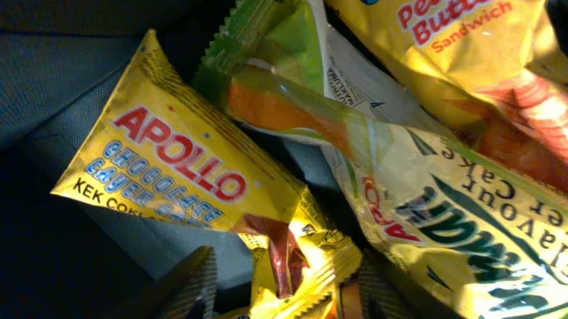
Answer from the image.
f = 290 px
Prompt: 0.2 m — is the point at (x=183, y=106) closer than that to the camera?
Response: yes

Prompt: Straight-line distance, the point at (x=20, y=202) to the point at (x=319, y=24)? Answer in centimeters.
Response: 12.7 cm

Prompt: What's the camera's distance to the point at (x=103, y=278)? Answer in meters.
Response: 0.124 m

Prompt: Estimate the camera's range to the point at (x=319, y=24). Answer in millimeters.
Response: 68 mm

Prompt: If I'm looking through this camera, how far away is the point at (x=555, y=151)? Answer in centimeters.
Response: 6.0 cm

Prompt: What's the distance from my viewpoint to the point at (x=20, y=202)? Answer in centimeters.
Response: 10.9 cm

